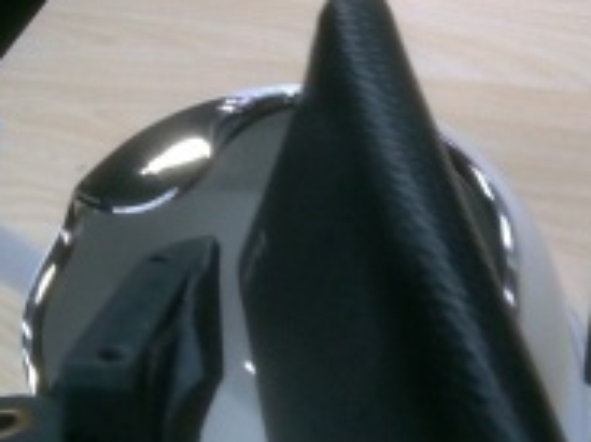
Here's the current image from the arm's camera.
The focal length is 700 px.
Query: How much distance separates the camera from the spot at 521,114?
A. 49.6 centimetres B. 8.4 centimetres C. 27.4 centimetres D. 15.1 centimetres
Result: C
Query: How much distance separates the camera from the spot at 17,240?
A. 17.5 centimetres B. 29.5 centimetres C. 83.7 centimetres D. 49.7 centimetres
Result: B
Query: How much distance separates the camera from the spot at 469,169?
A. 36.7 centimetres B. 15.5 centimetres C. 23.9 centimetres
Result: B
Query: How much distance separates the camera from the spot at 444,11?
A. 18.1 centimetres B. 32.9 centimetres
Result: B
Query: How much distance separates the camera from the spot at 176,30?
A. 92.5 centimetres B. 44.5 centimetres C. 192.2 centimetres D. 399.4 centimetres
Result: B
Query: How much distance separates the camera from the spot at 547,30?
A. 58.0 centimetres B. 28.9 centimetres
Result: B
